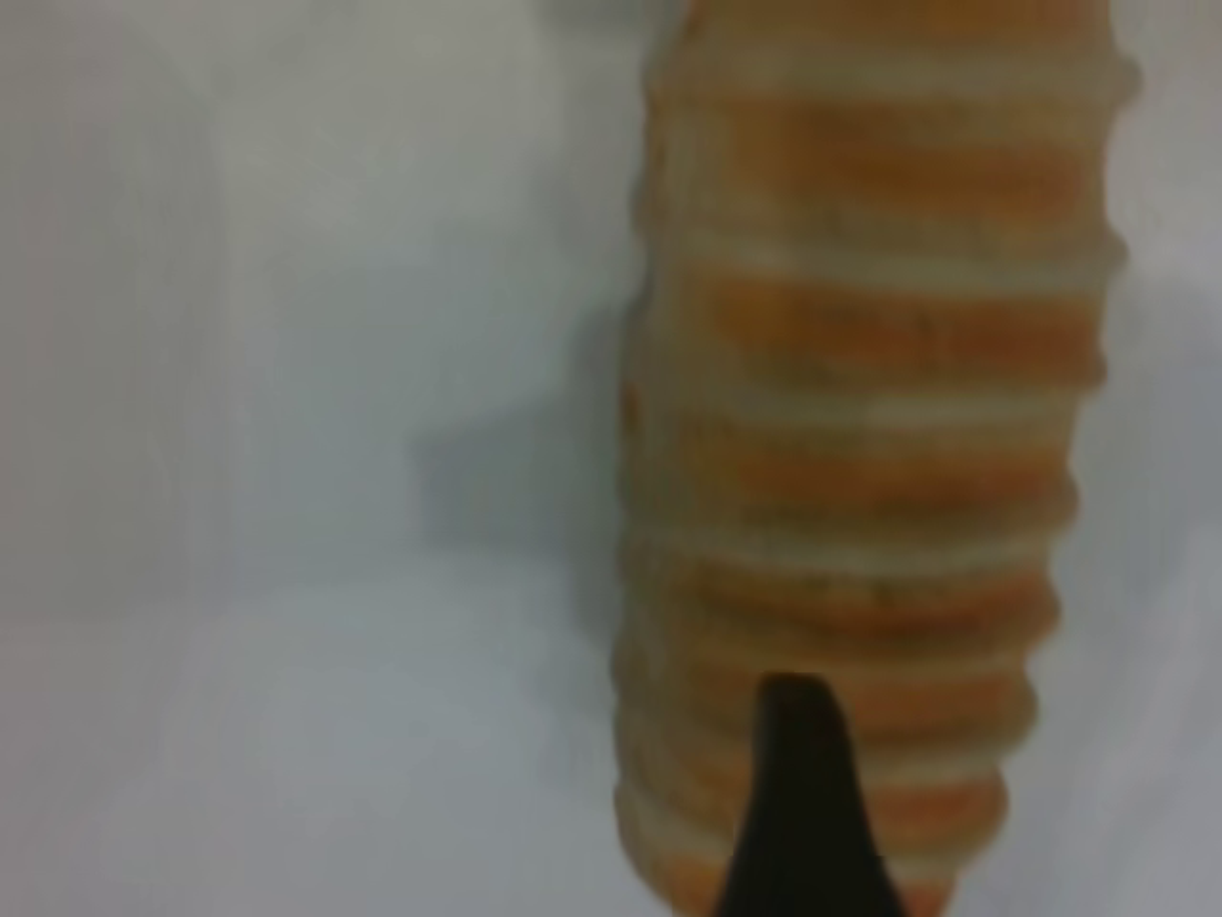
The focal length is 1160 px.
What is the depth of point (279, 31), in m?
0.167
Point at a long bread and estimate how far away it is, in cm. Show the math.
Location: (869, 440)
Opposite edges: (619, 437), (1072, 471)
Size in the image = √((1072 - 619)² + (471 - 437)²) = 454 px
Real size ≈ 6.2 cm
Depth = focal length × real size / size in the image = 1160 × 6.2 / 454 = 15.8 cm
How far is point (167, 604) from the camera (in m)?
0.191
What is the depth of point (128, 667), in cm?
19.4
